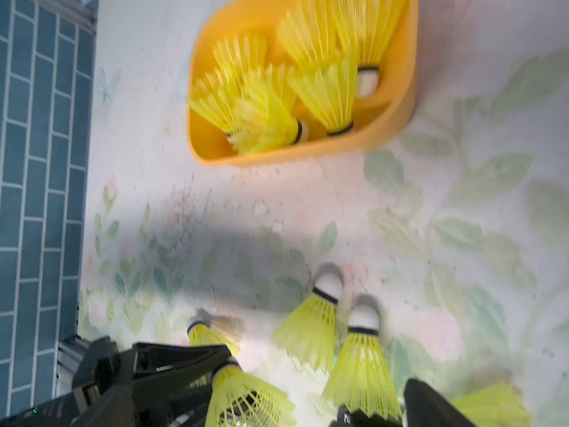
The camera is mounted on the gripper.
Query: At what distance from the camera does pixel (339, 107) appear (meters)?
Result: 0.275 meters.
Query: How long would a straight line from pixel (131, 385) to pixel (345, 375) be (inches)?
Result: 6.7 inches.
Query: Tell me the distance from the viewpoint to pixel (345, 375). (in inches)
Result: 10.1 inches.
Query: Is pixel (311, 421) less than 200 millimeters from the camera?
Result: Nope.
